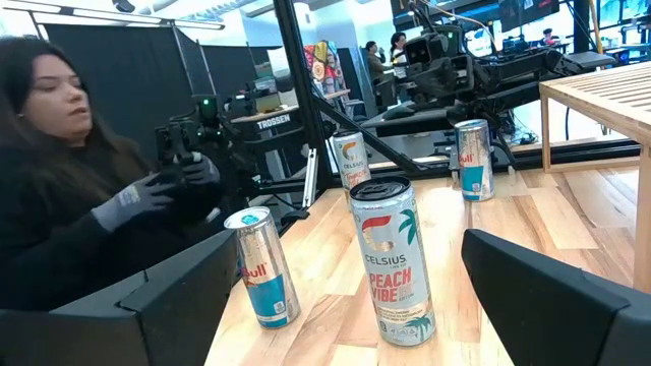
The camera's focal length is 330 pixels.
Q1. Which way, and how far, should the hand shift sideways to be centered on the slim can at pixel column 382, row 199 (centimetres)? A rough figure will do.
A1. 4 cm right.

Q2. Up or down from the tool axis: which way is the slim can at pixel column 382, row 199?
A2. Down.

